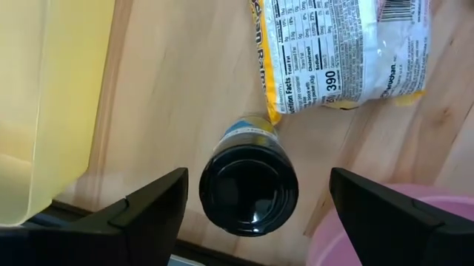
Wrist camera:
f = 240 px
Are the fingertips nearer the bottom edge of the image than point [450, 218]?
no
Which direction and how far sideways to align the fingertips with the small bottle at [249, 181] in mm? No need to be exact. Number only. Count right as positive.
-6
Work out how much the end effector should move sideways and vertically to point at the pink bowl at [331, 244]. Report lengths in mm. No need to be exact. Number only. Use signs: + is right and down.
+45, +55
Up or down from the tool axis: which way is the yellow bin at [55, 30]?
up
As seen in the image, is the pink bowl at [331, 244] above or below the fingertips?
below
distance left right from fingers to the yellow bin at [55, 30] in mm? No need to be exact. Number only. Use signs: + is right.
-118
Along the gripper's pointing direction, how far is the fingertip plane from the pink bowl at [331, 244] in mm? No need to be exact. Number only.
15
